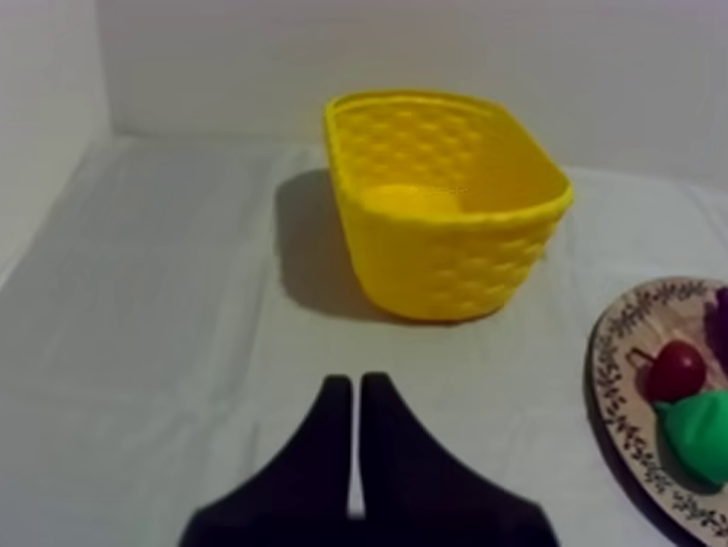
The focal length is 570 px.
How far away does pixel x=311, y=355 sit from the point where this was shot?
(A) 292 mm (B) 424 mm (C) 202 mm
B
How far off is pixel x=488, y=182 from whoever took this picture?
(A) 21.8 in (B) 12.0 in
A
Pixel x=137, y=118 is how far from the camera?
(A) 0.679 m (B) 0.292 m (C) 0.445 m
A
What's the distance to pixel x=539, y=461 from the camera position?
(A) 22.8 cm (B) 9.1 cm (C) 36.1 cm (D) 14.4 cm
C
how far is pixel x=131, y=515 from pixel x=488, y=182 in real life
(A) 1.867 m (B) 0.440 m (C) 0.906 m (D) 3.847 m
B
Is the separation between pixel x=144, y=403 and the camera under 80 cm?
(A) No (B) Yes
B
